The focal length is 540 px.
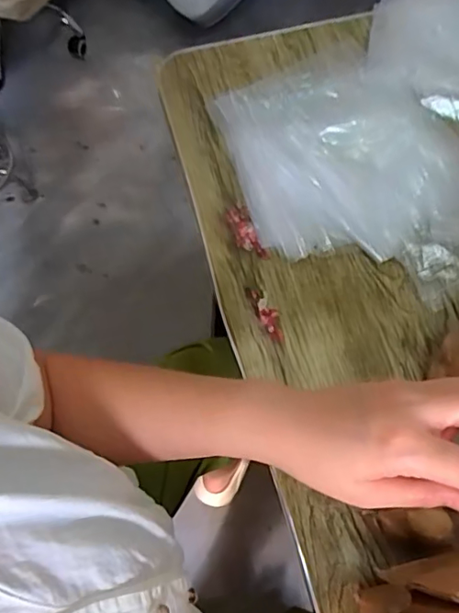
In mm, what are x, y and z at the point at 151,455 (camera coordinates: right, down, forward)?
(-60, 114, 395)

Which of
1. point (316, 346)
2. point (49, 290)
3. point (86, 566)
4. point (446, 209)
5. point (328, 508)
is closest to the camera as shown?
point (86, 566)

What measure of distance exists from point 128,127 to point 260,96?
1.12m

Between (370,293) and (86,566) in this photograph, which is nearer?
(86,566)

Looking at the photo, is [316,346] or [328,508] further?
[316,346]

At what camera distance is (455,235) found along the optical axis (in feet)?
1.96

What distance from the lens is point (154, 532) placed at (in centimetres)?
33.3

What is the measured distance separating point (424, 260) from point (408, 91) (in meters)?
0.22

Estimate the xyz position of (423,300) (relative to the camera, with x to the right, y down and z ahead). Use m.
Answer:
(0.194, -0.004, 0.574)

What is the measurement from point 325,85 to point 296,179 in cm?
15.6

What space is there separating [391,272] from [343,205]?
0.09 metres

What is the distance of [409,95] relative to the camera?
2.200 ft

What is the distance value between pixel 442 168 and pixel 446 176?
0.01 m

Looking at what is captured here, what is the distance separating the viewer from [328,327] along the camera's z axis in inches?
21.79

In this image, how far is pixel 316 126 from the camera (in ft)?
2.13

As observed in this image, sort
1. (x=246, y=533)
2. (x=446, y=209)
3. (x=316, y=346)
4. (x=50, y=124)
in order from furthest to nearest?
(x=50, y=124) → (x=246, y=533) → (x=446, y=209) → (x=316, y=346)

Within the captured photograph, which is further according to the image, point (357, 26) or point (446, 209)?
point (357, 26)

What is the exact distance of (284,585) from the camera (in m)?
1.08

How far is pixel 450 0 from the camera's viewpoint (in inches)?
28.65

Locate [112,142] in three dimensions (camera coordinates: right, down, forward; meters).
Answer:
(-0.368, -0.499, 1.685)

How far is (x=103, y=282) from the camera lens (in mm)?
1459

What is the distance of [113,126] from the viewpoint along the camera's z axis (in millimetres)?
1705

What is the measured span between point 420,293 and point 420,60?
0.30 m
